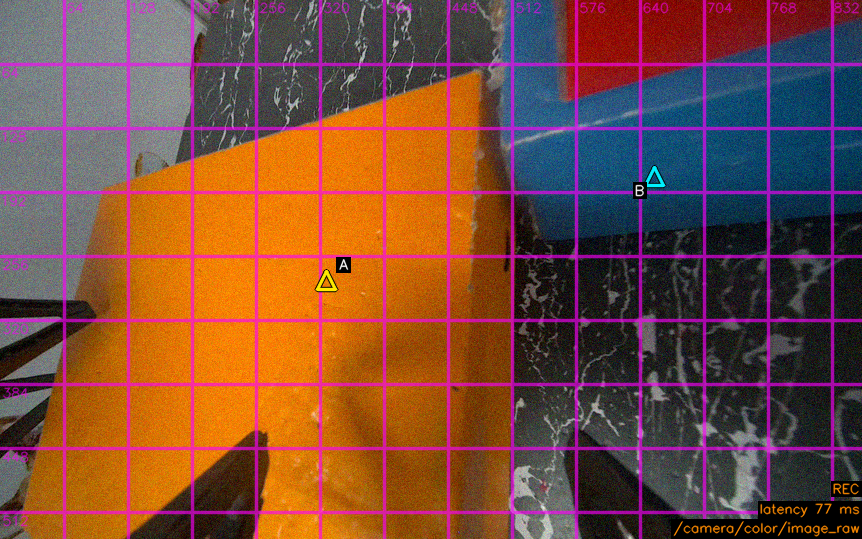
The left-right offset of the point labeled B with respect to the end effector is 9.1cm right.
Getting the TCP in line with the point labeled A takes 4.1cm left and 2.7cm up.
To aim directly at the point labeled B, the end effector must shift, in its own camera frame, up.
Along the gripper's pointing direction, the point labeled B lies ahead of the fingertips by 5.9cm.
